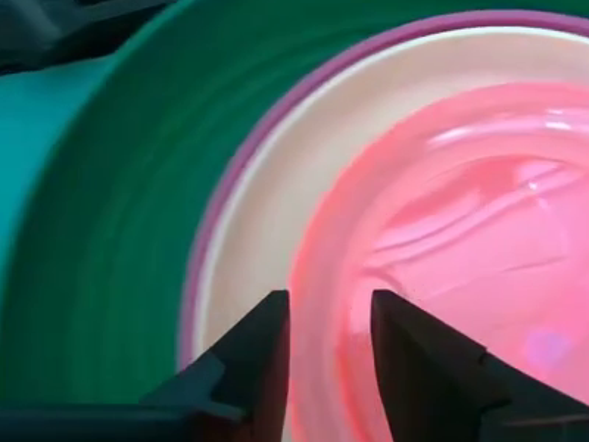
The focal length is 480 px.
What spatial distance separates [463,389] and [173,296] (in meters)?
0.115

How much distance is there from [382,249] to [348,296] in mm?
18

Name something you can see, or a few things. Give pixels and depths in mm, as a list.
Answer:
- dark green plate (105,205): 151 mm
- translucent pink plate (545,280): 147 mm
- cream plate (264,205): 145 mm

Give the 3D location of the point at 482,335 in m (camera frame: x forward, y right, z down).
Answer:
(0.144, 0.057, 0.034)

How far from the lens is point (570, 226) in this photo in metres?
0.150

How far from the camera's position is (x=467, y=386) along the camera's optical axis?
0.064 metres

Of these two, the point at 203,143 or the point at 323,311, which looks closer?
the point at 323,311

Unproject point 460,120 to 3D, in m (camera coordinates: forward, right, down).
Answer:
(0.152, 0.052, -0.032)

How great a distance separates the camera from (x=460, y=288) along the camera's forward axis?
0.146 metres

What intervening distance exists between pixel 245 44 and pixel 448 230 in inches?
3.51

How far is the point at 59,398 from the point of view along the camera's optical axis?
137 mm

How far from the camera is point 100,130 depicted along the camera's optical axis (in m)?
0.144

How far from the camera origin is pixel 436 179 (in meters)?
0.151

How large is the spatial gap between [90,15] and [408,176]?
0.393 ft

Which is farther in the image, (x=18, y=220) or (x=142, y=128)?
(x=142, y=128)

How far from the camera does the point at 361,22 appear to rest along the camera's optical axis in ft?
0.538

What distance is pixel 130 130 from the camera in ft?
0.494
